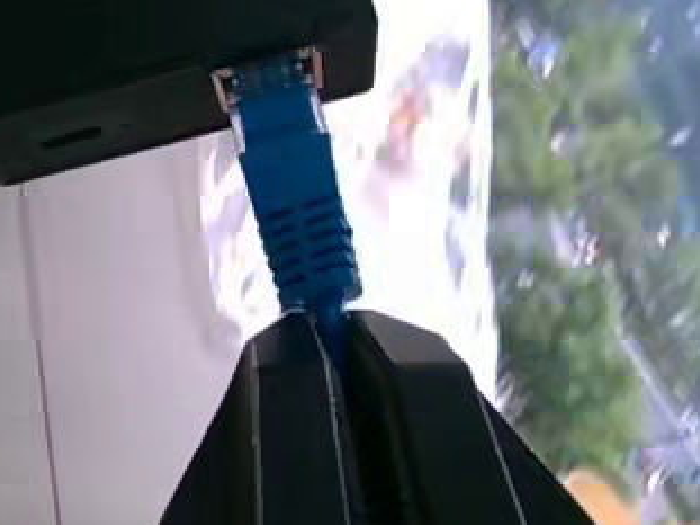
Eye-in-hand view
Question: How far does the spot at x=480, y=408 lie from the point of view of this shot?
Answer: 7.4 cm

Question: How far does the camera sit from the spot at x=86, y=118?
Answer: 10.5 cm

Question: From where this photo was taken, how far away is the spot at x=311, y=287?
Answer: 9.6 cm

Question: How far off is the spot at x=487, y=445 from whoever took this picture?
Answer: 7.1 cm

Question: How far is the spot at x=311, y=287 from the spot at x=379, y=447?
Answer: 2.6 cm

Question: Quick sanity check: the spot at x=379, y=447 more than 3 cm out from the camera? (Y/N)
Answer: Y

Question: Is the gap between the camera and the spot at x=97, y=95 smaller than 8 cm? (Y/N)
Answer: N

